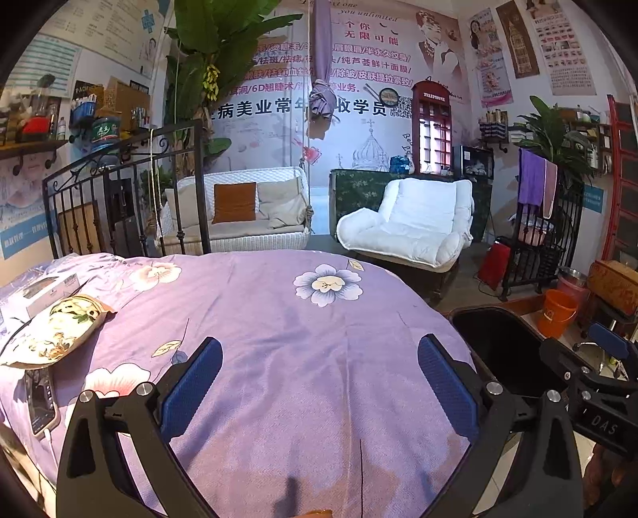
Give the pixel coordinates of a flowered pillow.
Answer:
[56,331]

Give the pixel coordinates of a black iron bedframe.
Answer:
(131, 191)

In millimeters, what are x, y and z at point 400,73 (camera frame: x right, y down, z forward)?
(975, -2361, 2161)

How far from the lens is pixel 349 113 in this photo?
7.703ft

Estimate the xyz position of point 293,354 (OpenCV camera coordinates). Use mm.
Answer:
(-35, 114, 308)

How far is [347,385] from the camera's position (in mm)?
248

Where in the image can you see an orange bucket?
(556, 313)

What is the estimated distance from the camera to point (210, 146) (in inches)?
88.04

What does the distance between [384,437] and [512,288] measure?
1850 millimetres

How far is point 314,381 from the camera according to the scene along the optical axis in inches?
10.07

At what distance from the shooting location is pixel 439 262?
45.31 inches

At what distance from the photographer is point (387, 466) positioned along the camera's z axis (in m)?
0.15

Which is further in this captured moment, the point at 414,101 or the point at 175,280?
the point at 414,101

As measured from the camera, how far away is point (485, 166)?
2329 mm

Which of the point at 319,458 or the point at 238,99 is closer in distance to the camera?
the point at 319,458

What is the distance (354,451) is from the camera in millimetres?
169

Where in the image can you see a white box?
(48,291)

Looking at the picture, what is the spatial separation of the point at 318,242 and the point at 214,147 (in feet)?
5.13

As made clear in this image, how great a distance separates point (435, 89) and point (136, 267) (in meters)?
3.28

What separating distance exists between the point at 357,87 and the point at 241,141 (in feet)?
4.81

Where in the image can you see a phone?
[40,399]

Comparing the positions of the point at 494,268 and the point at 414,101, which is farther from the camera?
the point at 414,101

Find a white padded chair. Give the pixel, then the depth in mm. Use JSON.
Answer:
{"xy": [414, 219], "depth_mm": 1792}
